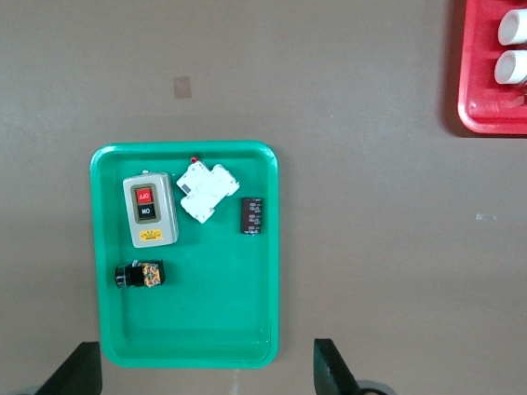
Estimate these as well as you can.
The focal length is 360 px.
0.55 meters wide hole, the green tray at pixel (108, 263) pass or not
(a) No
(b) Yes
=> b
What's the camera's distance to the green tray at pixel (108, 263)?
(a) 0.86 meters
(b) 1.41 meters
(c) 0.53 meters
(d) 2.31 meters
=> c
